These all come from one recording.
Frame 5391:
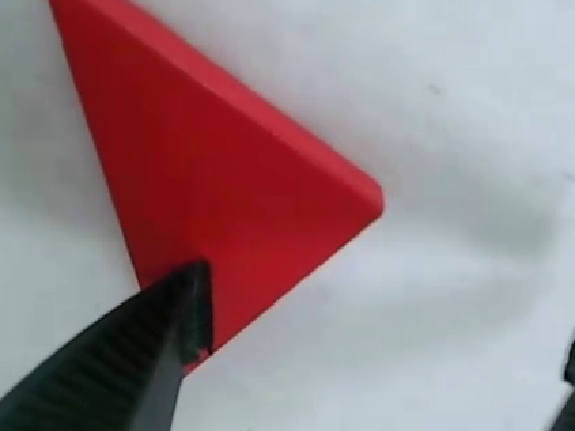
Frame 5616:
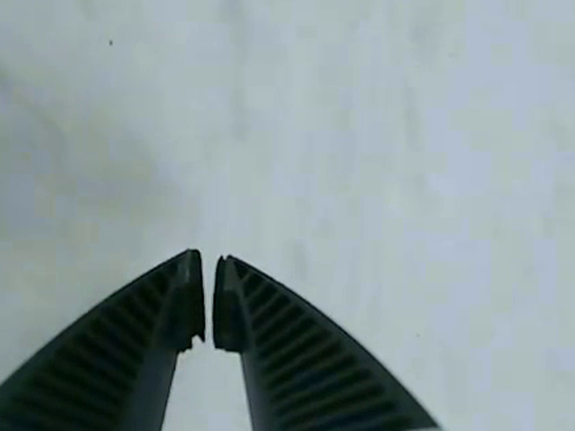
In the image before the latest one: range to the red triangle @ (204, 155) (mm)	104
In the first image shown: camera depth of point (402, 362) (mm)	138
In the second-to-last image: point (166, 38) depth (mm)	93
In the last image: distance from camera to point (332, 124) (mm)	145
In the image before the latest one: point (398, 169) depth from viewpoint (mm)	107
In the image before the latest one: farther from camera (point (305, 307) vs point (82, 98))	point (305, 307)
